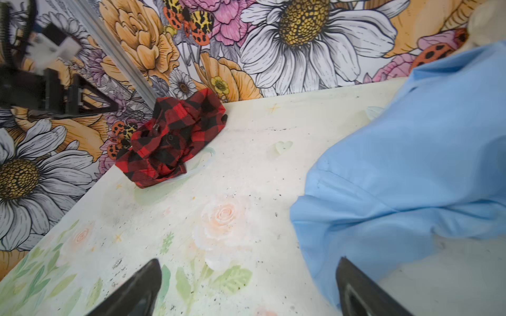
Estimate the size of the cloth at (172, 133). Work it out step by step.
Actual span ≈ 27.7 cm
Edges: (132, 181), (210, 89)
Span in pixels = √((210 − 132)² + (181 − 89)²) = 121 px
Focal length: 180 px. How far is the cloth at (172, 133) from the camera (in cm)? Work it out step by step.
Distance = focal length × actual span ÷ span in pixels = 180 × 27.7 ÷ 121 = 41.2 cm
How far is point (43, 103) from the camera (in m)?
0.28
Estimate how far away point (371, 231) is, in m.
0.16
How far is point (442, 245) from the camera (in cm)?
16.9
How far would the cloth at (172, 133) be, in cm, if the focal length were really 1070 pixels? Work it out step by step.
Distance = focal length × actual span ÷ span in pixels = 1070 × 27.7 ÷ 121 = 245.0 cm
